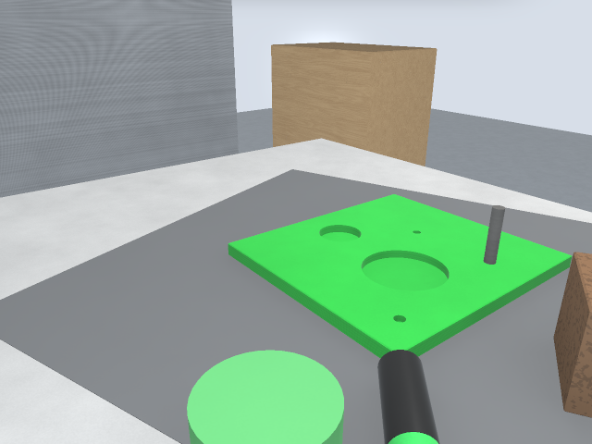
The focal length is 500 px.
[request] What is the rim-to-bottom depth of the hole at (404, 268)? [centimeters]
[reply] 0.5 cm
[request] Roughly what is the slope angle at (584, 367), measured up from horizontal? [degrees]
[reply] 90°
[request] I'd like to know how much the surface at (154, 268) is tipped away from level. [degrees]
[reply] 0°
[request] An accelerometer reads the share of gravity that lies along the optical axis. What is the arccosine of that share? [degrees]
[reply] 68°
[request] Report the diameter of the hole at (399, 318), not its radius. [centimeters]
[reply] 0.6 cm
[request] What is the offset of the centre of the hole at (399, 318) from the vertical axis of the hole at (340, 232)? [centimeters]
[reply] 10.5 cm
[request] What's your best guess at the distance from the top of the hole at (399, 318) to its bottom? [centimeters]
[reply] 0.3 cm
